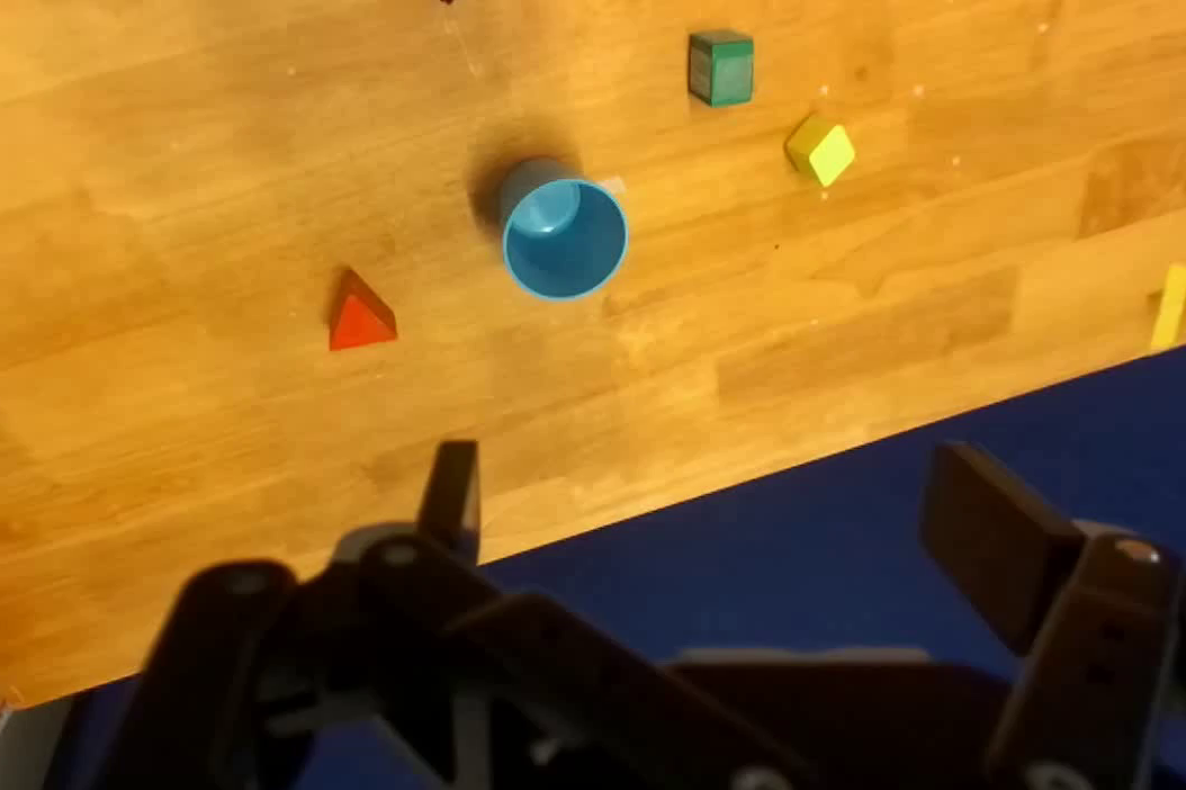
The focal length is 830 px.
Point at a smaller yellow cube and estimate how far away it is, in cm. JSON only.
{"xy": [821, 151], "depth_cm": 56.6}
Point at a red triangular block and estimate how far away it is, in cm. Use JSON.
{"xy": [362, 316], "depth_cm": 54.7}
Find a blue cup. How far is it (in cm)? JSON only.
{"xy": [562, 243], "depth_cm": 57.6}
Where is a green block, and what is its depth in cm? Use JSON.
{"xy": [722, 69], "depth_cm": 51.3}
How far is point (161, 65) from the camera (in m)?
0.484
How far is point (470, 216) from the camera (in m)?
0.566
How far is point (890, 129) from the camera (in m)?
0.596
